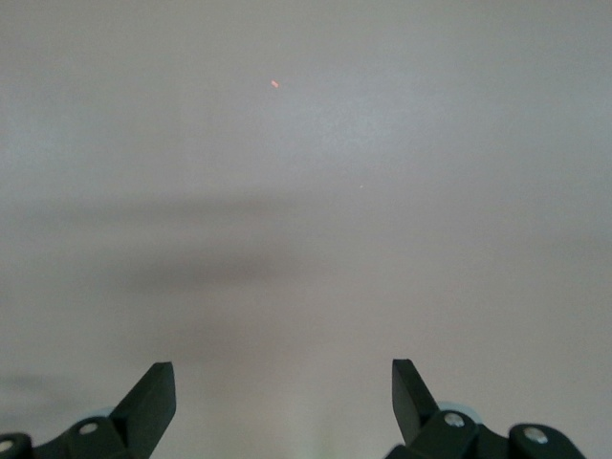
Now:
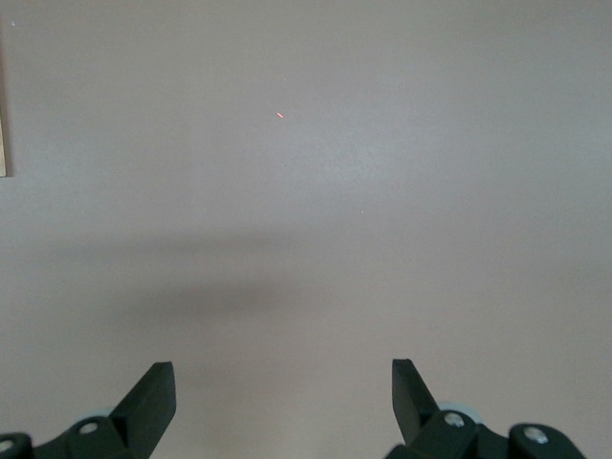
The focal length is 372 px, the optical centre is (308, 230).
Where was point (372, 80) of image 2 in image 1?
[372, 45]
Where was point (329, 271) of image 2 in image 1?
[327, 247]
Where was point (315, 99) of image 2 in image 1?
[311, 66]
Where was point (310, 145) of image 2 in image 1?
[306, 116]
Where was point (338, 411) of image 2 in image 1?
[336, 385]
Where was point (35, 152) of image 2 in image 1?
[17, 126]
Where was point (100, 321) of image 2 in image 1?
[96, 300]
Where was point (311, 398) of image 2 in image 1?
[309, 372]
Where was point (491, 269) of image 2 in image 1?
[492, 244]
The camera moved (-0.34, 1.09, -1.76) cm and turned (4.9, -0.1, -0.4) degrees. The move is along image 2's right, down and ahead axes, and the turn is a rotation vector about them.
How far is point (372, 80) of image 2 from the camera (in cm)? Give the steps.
In image 1: (372, 45)
Lens distortion: small
Corrected for the turn = (372, 45) rotated by (-4.9, 0.1, 0.4) degrees = (371, 84)
Disparity in y = 84 − 80 = 4 px, too small to triangulate
Depth by eye ≈ 56.0 cm
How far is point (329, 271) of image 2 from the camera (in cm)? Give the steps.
In image 1: (327, 247)
Lens distortion: small
Corrected for the turn = (327, 247) rotated by (-4.9, 0.1, 0.4) degrees = (328, 279)
Disparity in y = 279 − 271 = 8 px, too small to triangulate
Depth by eye ≈ 59.3 cm
